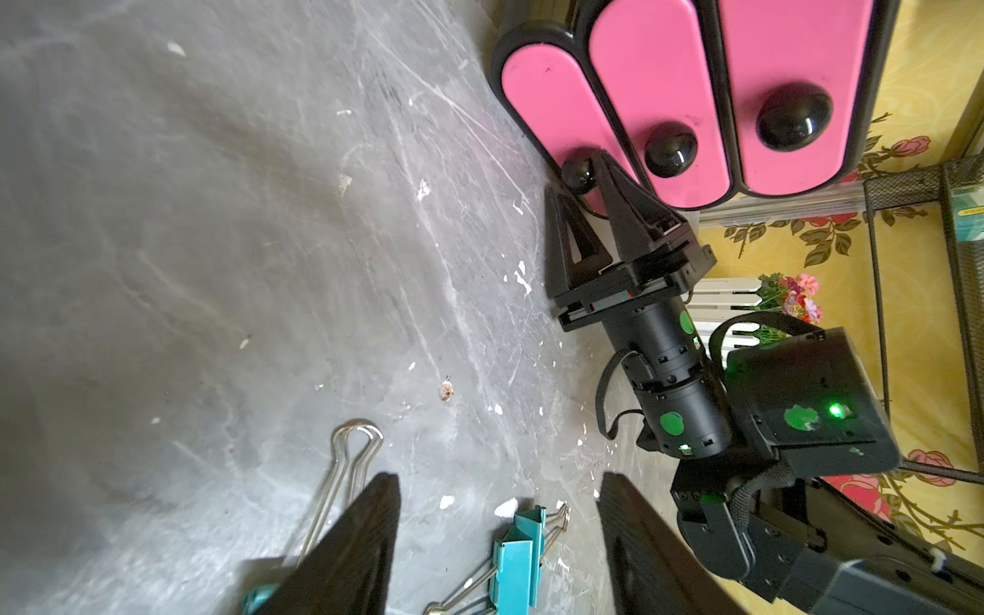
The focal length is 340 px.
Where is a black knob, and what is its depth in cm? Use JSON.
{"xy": [794, 118], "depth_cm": 17.1}
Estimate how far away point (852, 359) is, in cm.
17.9
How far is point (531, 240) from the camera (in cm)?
26.3
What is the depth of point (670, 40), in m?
0.168
